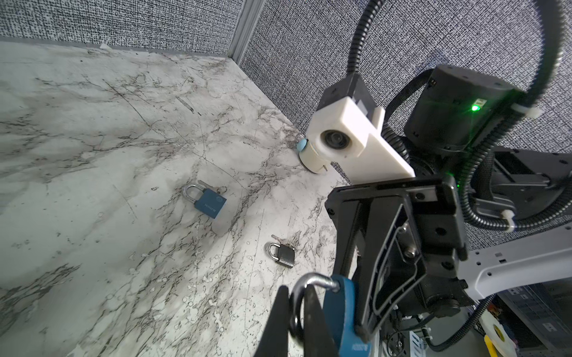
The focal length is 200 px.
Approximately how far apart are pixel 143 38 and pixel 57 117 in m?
0.292

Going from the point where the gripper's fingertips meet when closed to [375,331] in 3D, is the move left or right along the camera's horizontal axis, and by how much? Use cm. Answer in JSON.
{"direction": "right", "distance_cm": 4.7}

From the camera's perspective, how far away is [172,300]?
22.8 centimetres

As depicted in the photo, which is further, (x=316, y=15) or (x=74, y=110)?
(x=316, y=15)

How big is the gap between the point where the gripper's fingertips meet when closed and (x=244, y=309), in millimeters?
213

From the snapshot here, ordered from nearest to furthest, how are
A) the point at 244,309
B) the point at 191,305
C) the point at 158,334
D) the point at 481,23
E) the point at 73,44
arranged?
1. the point at 158,334
2. the point at 191,305
3. the point at 244,309
4. the point at 73,44
5. the point at 481,23

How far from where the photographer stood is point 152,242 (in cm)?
24.8

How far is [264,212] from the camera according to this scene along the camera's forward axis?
1.234 feet

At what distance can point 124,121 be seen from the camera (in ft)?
1.034

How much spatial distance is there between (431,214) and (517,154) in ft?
0.605

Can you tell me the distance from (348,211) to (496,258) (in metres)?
0.330

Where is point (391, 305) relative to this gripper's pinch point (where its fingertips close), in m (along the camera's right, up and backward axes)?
(0.063, -0.023, -0.035)

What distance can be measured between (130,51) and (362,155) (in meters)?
0.517

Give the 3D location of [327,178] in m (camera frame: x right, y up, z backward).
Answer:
(0.097, 0.013, -0.581)

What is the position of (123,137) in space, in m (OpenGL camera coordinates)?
(-0.257, 0.064, -0.300)

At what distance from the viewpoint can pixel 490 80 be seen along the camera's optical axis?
0.527ft

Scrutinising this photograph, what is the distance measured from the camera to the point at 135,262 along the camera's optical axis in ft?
0.747

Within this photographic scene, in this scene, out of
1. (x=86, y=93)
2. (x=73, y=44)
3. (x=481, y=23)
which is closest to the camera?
(x=86, y=93)

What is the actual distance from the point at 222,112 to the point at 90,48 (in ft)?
0.764

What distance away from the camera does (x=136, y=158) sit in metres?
0.294

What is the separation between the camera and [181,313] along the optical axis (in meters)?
0.226

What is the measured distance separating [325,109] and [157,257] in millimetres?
253

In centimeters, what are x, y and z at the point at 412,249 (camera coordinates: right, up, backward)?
(8.6, -4.5, -14.6)

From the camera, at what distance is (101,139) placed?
0.920 ft

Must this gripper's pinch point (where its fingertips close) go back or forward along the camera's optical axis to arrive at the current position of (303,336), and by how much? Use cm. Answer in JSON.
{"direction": "back", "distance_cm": 2.6}

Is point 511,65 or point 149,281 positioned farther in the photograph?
point 511,65

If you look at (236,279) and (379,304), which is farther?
(236,279)
